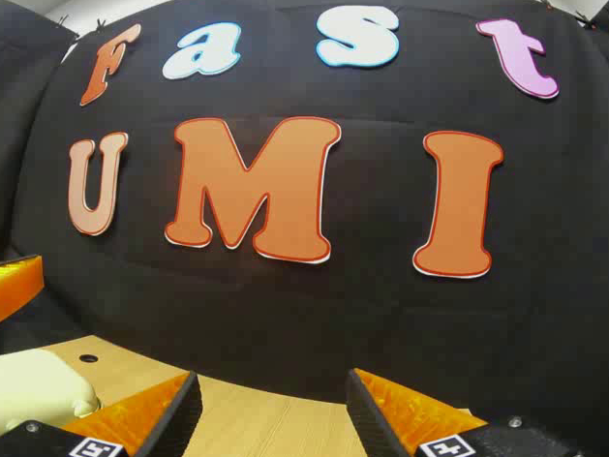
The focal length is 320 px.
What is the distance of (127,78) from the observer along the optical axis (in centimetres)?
70.3

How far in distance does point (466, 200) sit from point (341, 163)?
242mm

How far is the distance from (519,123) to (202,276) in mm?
748

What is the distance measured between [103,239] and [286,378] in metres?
0.585

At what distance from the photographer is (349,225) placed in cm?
55.5

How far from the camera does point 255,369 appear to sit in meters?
0.629

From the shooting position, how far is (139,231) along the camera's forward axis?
2.121 feet

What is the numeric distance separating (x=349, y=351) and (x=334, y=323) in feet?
0.259

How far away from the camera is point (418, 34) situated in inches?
20.70

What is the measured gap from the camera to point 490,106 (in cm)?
50.0

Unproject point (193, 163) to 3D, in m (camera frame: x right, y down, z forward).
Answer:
(-0.230, -0.157, 0.614)

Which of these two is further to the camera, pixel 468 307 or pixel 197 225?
pixel 197 225

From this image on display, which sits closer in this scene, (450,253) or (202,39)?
(450,253)

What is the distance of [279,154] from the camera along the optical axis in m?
0.576

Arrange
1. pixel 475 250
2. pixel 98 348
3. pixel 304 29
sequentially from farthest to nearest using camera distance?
pixel 98 348 > pixel 304 29 > pixel 475 250

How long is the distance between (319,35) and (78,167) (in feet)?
2.424

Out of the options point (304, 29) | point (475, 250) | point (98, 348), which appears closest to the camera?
point (475, 250)

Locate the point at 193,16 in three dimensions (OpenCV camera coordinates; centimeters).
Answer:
(-30.6, -71.8, 68.4)

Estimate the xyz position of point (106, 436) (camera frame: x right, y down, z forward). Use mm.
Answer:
(-66, 82, 69)

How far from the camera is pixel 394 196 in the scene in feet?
1.771

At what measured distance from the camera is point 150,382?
1.895 feet

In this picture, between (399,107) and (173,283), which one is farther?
(173,283)

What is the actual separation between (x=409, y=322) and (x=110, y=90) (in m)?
1.024
